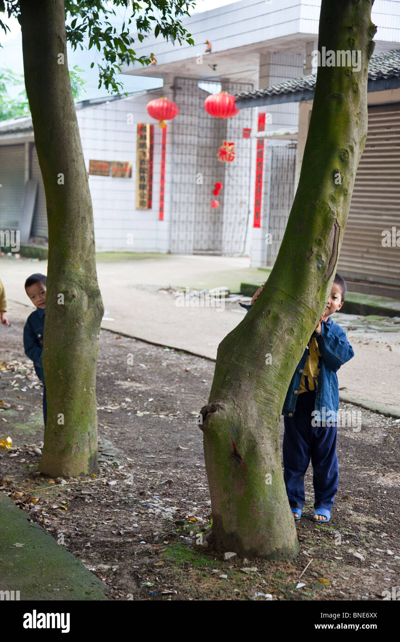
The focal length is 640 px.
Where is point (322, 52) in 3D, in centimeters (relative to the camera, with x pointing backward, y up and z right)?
(-309, 129, 59)

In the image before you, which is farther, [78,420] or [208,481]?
[78,420]

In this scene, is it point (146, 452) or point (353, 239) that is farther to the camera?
point (353, 239)

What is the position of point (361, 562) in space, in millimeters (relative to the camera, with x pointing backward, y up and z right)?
(-3146, -1183, 790)

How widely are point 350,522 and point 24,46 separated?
3.63m

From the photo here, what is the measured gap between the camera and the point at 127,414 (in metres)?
6.06

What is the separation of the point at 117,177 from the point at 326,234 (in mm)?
18923

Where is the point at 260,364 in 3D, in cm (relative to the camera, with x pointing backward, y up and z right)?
(-312, -21, 29)

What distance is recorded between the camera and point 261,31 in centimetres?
1531

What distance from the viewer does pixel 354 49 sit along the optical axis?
3.05m

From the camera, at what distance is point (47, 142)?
425cm

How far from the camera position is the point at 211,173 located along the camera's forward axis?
22406mm

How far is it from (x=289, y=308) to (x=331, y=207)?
0.53 meters

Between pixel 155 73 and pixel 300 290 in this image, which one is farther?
pixel 155 73

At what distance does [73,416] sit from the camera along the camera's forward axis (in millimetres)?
4305

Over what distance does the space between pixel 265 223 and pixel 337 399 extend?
1381 cm

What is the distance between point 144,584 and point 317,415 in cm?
132

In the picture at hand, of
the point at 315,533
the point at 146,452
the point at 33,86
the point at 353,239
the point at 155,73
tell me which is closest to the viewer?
the point at 315,533

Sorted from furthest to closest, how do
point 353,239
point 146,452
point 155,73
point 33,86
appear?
point 155,73 → point 353,239 → point 146,452 → point 33,86

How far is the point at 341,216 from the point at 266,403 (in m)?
0.99

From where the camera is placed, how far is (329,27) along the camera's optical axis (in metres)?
3.08

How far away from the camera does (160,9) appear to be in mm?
5773

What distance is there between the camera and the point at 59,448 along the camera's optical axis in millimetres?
4293
